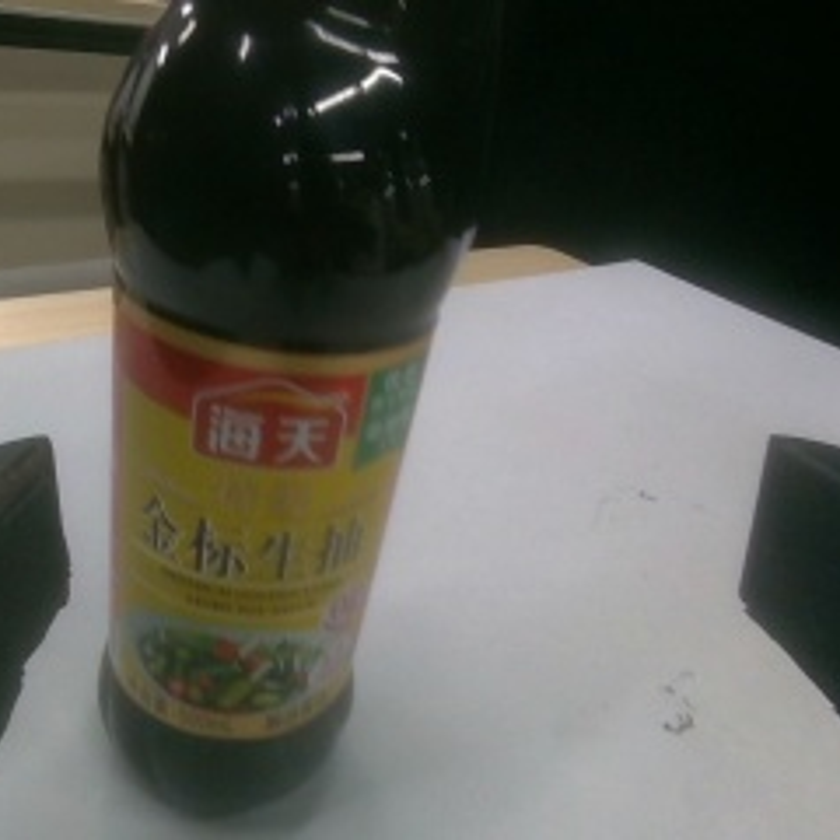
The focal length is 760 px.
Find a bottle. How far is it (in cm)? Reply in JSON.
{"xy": [292, 232], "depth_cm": 11.2}
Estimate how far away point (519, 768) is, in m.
0.215
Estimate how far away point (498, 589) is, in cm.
27.8
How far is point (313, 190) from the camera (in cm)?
11.0
